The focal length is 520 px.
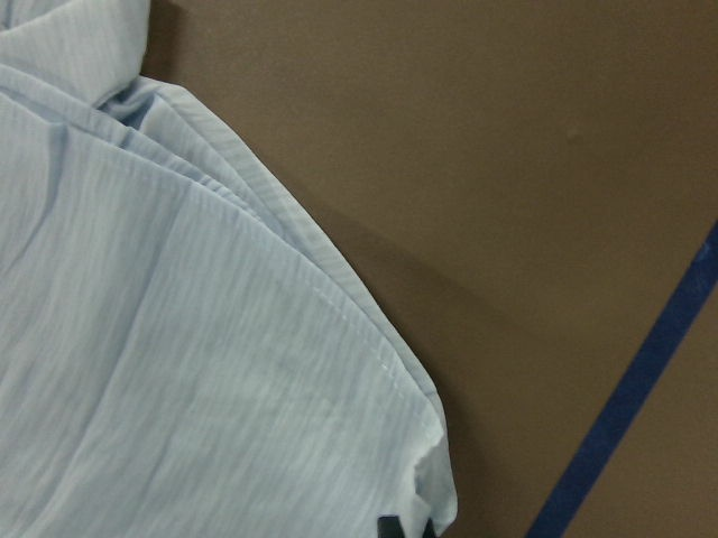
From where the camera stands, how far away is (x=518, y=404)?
180 millimetres

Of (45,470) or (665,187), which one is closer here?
(665,187)

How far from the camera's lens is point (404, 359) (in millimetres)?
181

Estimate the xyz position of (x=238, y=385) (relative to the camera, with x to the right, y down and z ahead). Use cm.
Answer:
(-4.5, 4.4, 19.2)

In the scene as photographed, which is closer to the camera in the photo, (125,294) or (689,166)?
(689,166)

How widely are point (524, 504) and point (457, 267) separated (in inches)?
3.35

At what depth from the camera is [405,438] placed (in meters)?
0.174

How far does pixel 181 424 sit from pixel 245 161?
0.102 meters

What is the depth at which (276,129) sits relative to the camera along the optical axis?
0.197 meters

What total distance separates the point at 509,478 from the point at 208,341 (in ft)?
0.389

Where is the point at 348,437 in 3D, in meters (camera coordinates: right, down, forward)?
(-0.004, 0.060, 0.184)

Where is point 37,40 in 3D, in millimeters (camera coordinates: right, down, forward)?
(-129, -91, 206)

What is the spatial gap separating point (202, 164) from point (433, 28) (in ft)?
0.325

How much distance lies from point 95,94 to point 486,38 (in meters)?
0.146

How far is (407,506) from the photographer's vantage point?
15.7 centimetres

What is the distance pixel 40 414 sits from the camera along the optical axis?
0.204 m

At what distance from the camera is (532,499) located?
178 millimetres

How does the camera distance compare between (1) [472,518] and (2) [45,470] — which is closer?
(1) [472,518]

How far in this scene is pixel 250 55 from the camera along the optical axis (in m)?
0.199

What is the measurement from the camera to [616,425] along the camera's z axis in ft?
0.573

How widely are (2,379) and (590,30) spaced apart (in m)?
0.259
